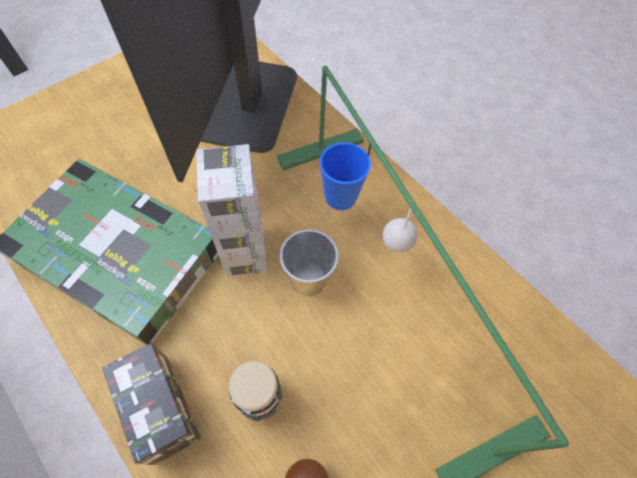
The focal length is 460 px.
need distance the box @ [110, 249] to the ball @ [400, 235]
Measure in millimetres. 417
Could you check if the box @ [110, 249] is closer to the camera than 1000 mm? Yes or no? yes
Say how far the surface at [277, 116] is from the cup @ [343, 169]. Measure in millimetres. 245
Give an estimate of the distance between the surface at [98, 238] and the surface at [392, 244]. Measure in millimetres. 430
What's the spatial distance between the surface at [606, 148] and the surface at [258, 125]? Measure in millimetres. 1517
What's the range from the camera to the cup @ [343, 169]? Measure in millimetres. 679
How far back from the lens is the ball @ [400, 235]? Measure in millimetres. 601
